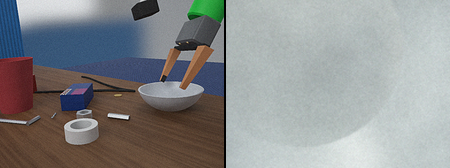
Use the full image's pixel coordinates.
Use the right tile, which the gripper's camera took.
**Question:** How far does the bowl @ (298, 50) lie from the point of view of this shot?
(A) 0.277m (B) 0.100m (C) 0.166m
**Answer:** (C) 0.166m

**Question:** depth from camera for the spot at pixel (250, 10)
(A) 0.102m (B) 0.255m (C) 0.162m
**Answer:** (C) 0.162m

**Question:** Say how far the spot at pixel (261, 41) is from the bowl @ (298, 50). Report lengths in m.
**Answer:** 0.012m.

**Question:** please estimate depth for the spot at pixel (243, 64)
(A) 0.108m (B) 0.256m (C) 0.166m (D) 0.394m
**Answer:** (C) 0.166m

**Question:** how far between the spot at pixel (250, 10) and the spot at pixel (243, 64)
Report lengths in m.
**Answer:** 0.017m.

**Question:** Give me the direct distance from the spot at pixel (433, 90) to the spot at pixel (285, 132).
(A) 0.161m (B) 0.048m (C) 0.026m (D) 0.088m
**Answer:** (B) 0.048m

**Question:** Camera distance of the spot at pixel (433, 90)?
(A) 0.322m (B) 0.085m (C) 0.165m
**Answer:** (C) 0.165m

**Question:** please estimate depth for the spot at pixel (285, 132)
(A) 0.174m (B) 0.368m
**Answer:** (A) 0.174m

